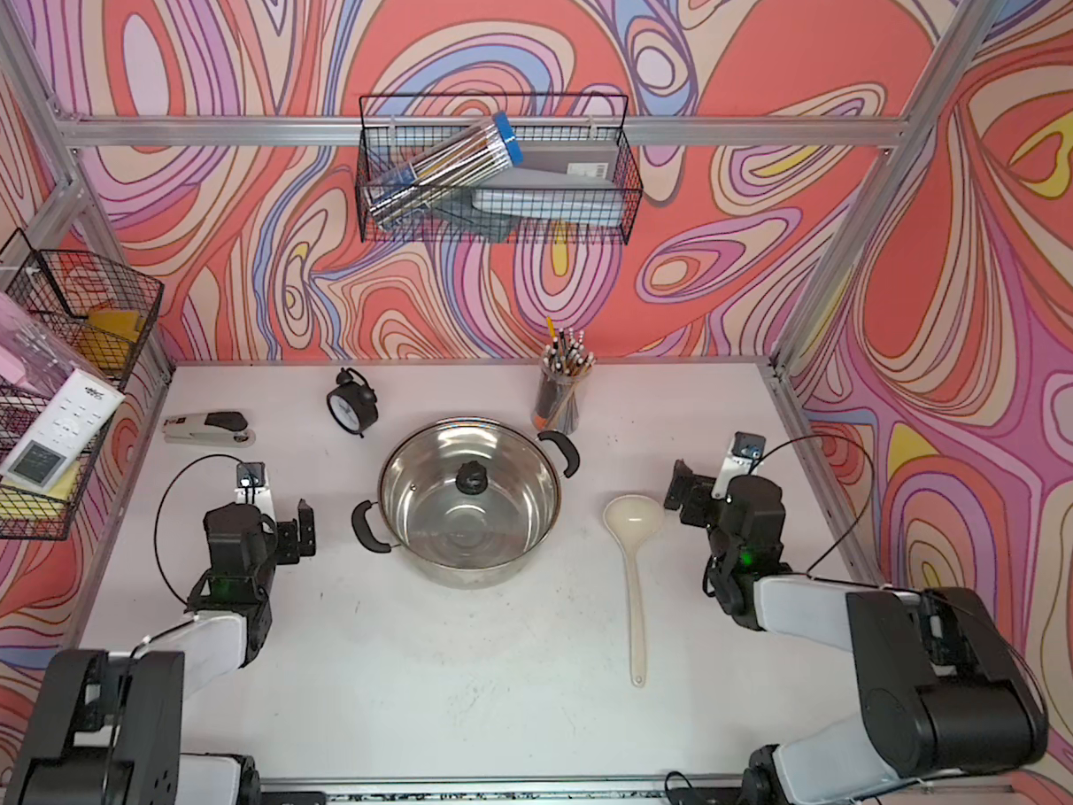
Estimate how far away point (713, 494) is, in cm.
84.4
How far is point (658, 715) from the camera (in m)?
0.844
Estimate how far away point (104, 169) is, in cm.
96.7
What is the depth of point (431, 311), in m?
1.186
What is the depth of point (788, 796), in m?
0.632
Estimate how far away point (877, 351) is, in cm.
100.6
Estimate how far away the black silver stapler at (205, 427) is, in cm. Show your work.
Actual size ~ 15.2 cm
Opposite edges: (161, 427), (249, 427)
Apparent size = 249 - 161 = 88 px
Focal length ~ 650 px
Distance = focal length * actual size / apparent size = 650 * 15.2 / 88 = 112.3 cm
